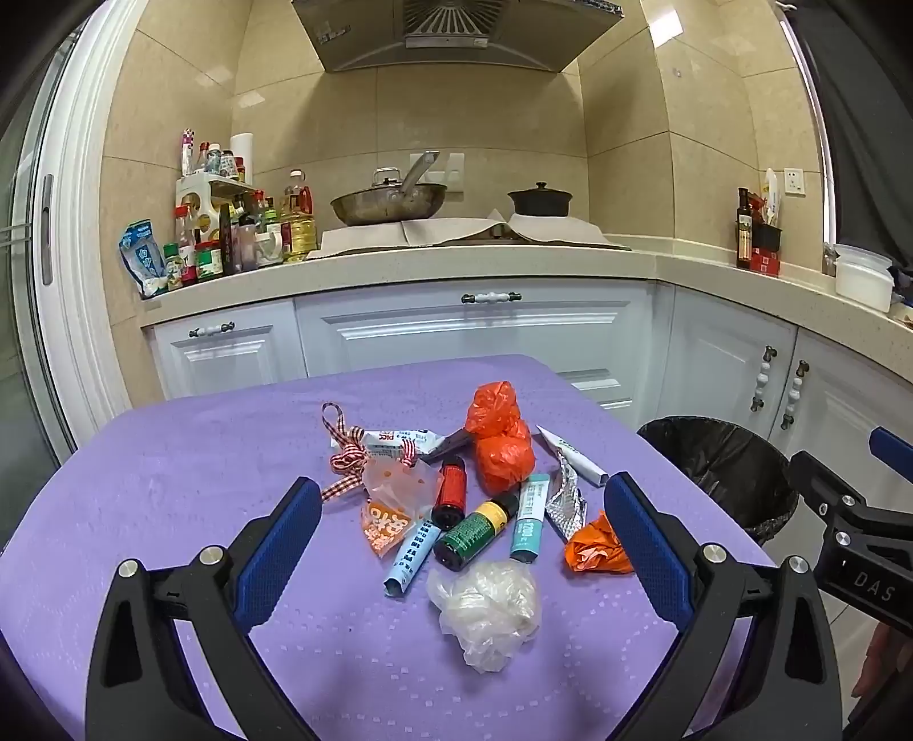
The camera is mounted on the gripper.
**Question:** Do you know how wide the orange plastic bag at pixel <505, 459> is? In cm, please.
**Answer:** I'd say 4.4 cm.

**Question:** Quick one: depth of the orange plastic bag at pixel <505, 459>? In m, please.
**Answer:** I'd say 0.251 m.

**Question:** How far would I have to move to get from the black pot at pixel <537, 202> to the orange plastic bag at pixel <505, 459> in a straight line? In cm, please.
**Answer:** That's roughly 83.9 cm.

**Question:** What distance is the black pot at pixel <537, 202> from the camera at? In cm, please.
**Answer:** It's roughly 85.6 cm from the lens.

